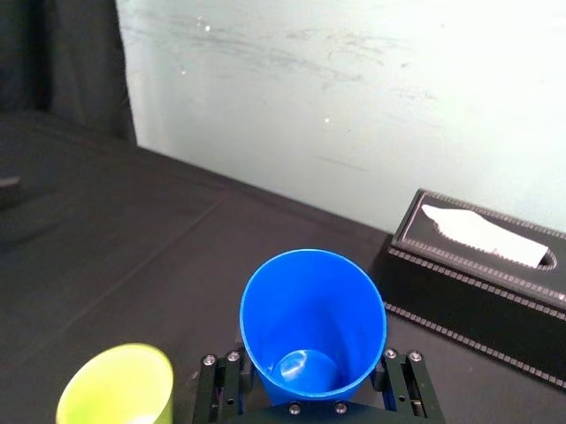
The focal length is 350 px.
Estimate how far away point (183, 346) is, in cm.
33.3
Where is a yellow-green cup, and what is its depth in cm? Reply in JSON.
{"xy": [116, 389], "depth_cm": 24.1}
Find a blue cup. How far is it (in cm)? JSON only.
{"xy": [314, 328], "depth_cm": 18.7}
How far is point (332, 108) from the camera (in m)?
0.729
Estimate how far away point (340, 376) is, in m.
0.187
